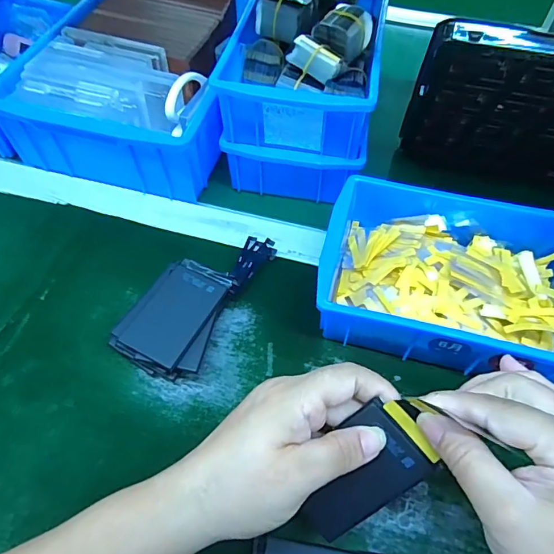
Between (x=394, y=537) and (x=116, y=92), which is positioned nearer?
(x=394, y=537)

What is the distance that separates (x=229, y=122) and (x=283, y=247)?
119mm

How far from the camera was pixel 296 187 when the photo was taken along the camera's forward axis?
433mm

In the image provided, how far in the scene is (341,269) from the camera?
37.6 centimetres

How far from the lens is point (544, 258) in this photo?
0.38 metres

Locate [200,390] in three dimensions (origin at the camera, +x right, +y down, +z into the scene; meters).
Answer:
(-0.058, 0.086, 0.337)

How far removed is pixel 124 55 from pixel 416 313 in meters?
0.39

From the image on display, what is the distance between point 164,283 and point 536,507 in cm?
27.4

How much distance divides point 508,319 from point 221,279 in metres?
0.22

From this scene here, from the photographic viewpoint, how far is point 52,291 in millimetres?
384

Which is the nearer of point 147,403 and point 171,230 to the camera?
point 147,403

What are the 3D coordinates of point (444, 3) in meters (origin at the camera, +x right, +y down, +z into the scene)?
(0.301, -0.491, 0.795)

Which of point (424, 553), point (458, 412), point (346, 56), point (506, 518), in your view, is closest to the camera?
point (506, 518)

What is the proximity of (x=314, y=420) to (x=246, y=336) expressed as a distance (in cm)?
15.2

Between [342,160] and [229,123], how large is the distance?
104 millimetres

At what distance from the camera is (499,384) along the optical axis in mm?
217

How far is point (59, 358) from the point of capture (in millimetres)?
349

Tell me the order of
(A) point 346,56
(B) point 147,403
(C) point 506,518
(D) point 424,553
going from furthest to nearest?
(A) point 346,56, (B) point 147,403, (D) point 424,553, (C) point 506,518

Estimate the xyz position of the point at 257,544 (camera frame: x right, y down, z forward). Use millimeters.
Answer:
(-12, 165, 273)

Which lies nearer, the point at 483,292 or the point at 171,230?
the point at 483,292

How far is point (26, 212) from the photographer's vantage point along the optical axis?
436mm

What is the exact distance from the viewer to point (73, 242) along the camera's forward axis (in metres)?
0.41

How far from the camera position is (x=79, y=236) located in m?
0.42
